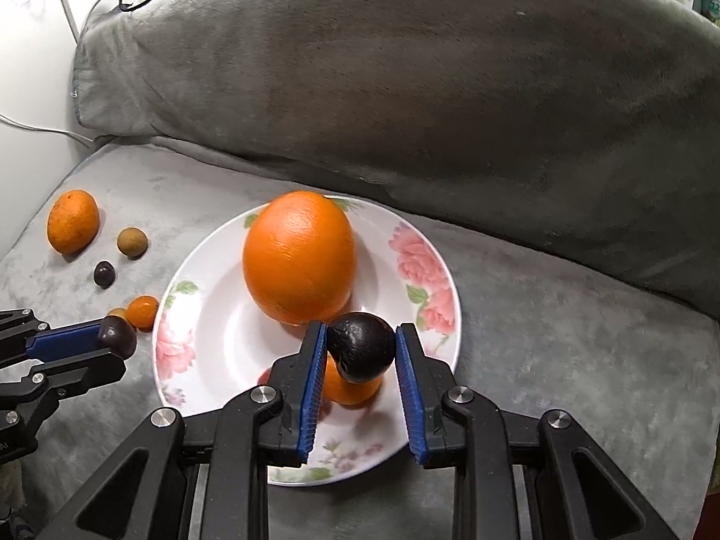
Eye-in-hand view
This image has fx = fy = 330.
Q: gripper aperture needed for the black avocado-like fruit @ (x=362, y=347)? Tell me briefly.
A: Somewhere near 24 mm.
Q: How much distance separates the camera from the black avocado-like fruit @ (x=362, y=347)? Answer in a sentence.
A: I'd say 114 mm.
Q: Quick check: how far is the floral white plate @ (x=409, y=285) from the black avocado-like fruit @ (x=362, y=347)? Answer in a sentence.
A: It comes to 82 mm.
